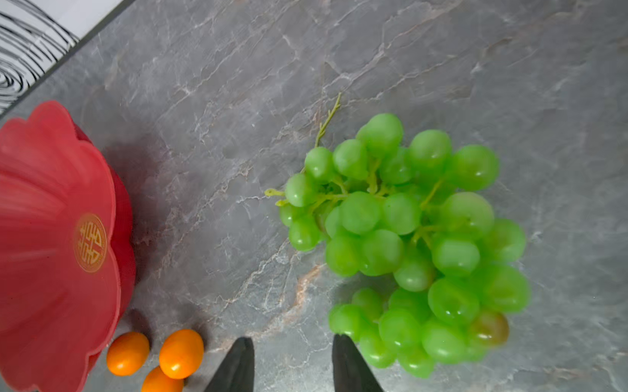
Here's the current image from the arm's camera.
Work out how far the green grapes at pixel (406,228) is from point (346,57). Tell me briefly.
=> Around 12.0 cm, point to point.
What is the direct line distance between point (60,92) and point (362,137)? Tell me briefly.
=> 37.5 cm
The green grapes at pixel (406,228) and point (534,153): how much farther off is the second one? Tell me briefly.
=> Looks like 2.5 cm.
